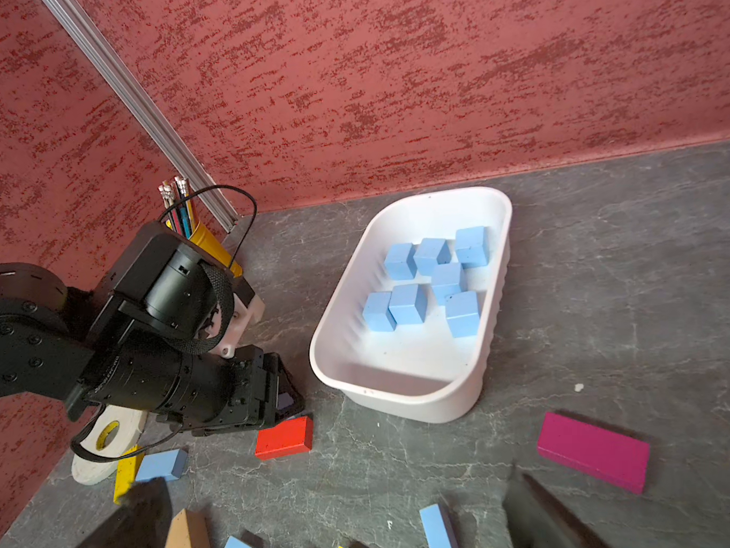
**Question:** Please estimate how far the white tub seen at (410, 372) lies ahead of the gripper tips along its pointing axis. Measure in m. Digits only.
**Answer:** 0.233

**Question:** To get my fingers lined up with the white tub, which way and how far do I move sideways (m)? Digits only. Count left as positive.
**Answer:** -0.075

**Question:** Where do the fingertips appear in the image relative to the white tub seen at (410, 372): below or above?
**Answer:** below

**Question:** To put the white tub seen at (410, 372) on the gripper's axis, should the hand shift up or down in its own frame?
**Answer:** down

